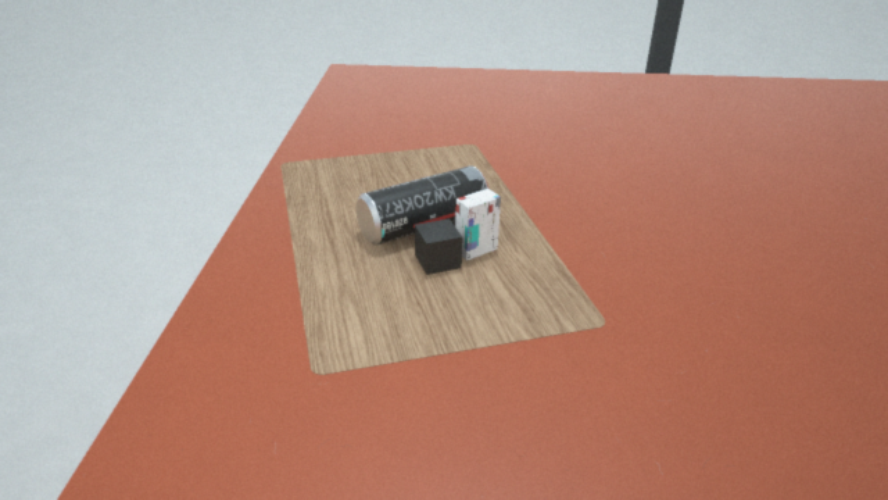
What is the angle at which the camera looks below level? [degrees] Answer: 33°
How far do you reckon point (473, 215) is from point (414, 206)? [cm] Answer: 7 cm
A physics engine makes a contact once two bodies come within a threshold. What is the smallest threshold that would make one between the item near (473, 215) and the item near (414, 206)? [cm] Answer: 3 cm
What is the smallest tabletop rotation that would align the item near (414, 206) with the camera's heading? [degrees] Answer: 58°
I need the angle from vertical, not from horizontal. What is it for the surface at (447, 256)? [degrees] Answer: 0°
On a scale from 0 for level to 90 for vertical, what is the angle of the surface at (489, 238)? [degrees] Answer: 90°
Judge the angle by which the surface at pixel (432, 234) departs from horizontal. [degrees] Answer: 1°
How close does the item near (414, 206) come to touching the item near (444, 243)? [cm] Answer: 2 cm
